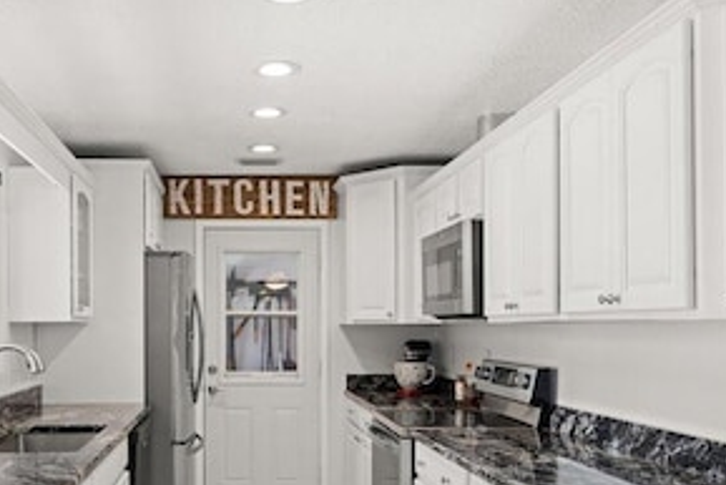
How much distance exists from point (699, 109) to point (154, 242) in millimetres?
3330

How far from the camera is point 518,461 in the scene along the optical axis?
276 cm

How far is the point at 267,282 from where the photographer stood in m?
5.60

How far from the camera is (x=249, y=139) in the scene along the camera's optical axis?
441 centimetres

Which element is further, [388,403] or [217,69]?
[388,403]

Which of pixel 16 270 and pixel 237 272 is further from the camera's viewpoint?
pixel 237 272

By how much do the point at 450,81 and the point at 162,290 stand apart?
1951 millimetres

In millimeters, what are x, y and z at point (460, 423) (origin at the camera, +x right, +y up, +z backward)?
(445, -860, -3867)

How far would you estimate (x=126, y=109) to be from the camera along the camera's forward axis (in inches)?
147

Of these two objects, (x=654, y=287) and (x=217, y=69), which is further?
(x=217, y=69)

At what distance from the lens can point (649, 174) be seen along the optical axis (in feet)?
7.74

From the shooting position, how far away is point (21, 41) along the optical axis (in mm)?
2764

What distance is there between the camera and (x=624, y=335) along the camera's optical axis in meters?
3.18

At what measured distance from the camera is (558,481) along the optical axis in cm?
243

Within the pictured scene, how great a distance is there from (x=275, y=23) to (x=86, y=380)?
2486 mm

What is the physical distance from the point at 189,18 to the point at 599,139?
1337 mm

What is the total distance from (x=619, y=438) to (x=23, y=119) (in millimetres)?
2493

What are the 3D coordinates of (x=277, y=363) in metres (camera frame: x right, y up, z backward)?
(-0.61, -0.84, -5.56)

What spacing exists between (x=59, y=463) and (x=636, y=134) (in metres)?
1.96

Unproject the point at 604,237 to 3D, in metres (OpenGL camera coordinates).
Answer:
(0.71, 0.00, -2.61)

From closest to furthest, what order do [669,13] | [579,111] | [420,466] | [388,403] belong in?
[669,13] < [579,111] < [420,466] < [388,403]

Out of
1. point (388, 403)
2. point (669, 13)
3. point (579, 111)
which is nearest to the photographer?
point (669, 13)

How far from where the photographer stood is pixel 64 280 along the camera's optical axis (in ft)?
12.0
